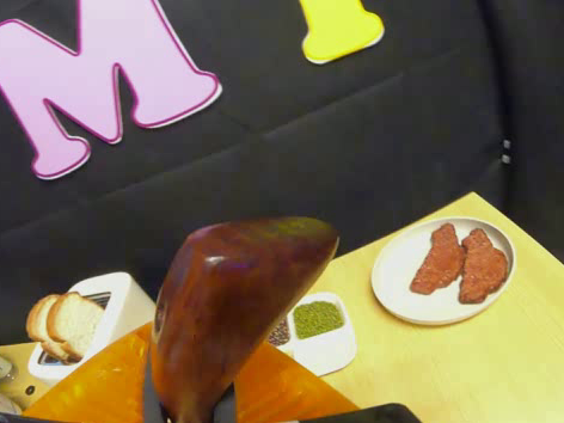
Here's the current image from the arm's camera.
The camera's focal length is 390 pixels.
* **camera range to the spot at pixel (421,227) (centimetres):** 58.8
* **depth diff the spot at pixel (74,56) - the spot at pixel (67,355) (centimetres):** 9.0
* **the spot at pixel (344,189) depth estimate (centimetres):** 72.1
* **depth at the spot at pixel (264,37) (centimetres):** 55.8
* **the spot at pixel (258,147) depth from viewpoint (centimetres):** 63.6
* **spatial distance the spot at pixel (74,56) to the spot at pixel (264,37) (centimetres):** 31.0
